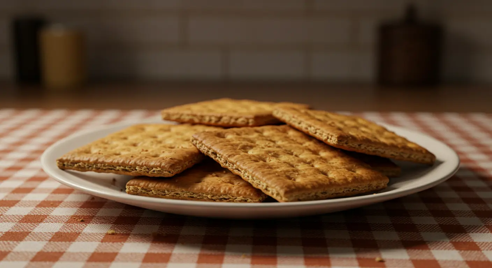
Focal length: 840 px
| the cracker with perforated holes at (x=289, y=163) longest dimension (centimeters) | 11 |
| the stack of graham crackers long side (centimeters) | 21 |
